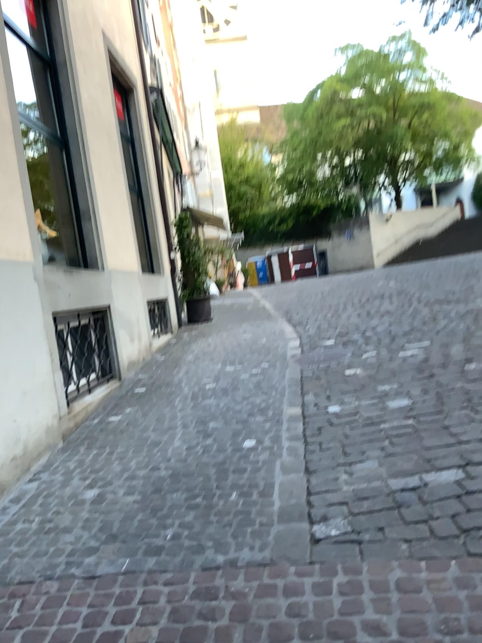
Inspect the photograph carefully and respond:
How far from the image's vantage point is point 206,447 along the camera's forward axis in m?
3.61

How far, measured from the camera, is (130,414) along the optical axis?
183 inches

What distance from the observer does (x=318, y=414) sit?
3930 mm

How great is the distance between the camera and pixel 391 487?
2.67 metres

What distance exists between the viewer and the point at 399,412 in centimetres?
370

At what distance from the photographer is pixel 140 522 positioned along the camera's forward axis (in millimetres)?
2695

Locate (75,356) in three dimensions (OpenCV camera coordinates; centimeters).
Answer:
(-147, 38, 475)

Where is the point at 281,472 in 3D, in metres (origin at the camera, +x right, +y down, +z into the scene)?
(0.24, 0.90, 3.05)

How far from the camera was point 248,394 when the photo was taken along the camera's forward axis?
4.72 meters

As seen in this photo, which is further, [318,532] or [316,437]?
[316,437]

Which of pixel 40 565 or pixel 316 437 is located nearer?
pixel 40 565

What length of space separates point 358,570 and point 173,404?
291 cm

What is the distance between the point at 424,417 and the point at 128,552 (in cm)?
209

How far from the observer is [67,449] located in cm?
397

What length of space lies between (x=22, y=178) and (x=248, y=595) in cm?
335

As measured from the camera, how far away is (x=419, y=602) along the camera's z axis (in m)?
1.85

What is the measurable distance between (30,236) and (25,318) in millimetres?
648

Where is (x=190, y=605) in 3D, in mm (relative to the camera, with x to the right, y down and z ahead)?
(-186, 1100, 2016)

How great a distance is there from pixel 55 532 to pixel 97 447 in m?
1.22

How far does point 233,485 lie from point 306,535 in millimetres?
680
